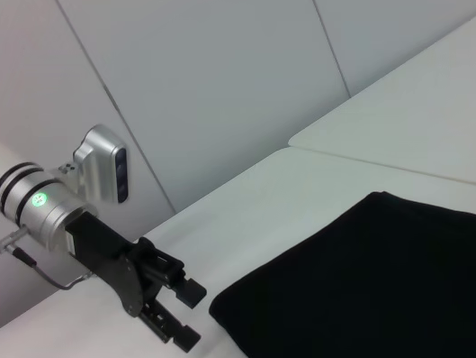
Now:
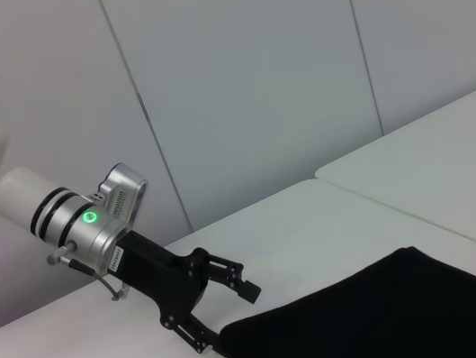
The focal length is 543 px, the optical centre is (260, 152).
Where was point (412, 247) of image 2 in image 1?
[383, 192]
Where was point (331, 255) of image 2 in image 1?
[309, 212]
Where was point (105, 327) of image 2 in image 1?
[100, 312]
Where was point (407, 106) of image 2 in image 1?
[369, 67]
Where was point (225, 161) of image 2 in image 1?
[199, 142]
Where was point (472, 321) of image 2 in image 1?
[443, 246]
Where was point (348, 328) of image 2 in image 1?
[329, 272]
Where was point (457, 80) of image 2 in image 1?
[415, 36]
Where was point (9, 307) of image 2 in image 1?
[4, 310]
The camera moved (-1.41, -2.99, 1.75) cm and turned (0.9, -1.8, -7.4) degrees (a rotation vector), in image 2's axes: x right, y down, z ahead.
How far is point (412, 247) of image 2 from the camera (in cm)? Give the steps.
In image 1: (383, 192)
Lens distortion: small
With the camera's turn undone = (383, 192) rotated by (-0.9, 1.8, 7.4) degrees = (394, 218)
Parallax in y = 218 - 247 = -29 px
Pixels from centre = 218 - 152 = 66 px
Depth = (focal length * move down - pixels from centre * move ahead) / parallax = (543 * (-2.99) - 66 * 1.75) / (-29) = (-1623.57 - 115.5) / (-29) = -1739.07 / (-29) = 60.0 cm
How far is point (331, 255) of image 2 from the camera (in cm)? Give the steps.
In image 1: (309, 212)
Lens distortion: small
With the camera's turn undone = (309, 212) rotated by (-0.9, 1.8, 7.4) degrees = (318, 228)
Parallax in y = 228 - 255 = -27 px
Pixels from centre = 228 - 152 = 76 px
Depth = (focal length * move down - pixels from centre * move ahead) / parallax = (543 * (-2.99) - 76 * 1.75) / (-27) = (-1623.57 - 133) / (-27) = -1756.57 / (-27) = 65.1 cm
